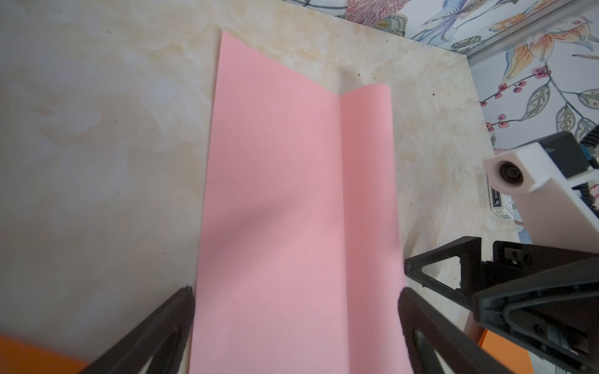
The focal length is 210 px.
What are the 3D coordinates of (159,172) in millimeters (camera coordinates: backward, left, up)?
(-99, 65, 5)

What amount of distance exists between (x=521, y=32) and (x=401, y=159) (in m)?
0.503

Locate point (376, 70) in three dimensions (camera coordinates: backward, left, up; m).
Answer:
(-0.234, -0.089, 0.117)

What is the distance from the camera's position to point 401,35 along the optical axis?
31.0cm

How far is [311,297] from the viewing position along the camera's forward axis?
5.27 inches

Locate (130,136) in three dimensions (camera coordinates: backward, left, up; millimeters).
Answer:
(-95, 75, 19)

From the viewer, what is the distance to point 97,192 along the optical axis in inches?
3.36

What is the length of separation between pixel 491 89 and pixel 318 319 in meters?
0.684

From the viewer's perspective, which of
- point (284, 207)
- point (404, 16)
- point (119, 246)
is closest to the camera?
point (119, 246)

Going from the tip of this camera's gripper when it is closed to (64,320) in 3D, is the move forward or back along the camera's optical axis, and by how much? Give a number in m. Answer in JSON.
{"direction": "back", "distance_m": 0.020}

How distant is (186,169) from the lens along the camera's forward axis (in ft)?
0.347

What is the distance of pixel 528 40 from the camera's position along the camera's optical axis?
460 millimetres

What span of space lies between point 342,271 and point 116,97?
0.527ft

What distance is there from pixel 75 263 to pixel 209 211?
5.0 centimetres

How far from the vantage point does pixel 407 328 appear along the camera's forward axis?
0.292ft

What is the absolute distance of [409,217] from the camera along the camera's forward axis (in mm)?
220

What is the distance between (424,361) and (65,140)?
16.1cm

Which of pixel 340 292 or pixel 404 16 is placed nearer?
pixel 340 292

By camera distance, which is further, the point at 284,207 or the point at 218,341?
the point at 284,207

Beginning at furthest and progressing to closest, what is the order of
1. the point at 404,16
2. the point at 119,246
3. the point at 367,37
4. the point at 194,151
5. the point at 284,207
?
the point at 404,16 > the point at 367,37 > the point at 284,207 > the point at 194,151 > the point at 119,246

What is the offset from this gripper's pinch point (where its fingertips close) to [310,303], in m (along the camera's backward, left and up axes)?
(-0.037, -0.008, -0.021)

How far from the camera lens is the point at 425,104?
0.974 feet

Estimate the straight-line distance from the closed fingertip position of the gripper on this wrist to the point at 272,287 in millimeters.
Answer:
29

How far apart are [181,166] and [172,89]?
0.126ft

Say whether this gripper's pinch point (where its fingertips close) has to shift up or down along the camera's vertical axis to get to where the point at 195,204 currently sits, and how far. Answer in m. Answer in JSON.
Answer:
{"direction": "up", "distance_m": 0.040}

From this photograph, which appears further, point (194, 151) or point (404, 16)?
point (404, 16)

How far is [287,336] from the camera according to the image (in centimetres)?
12.1
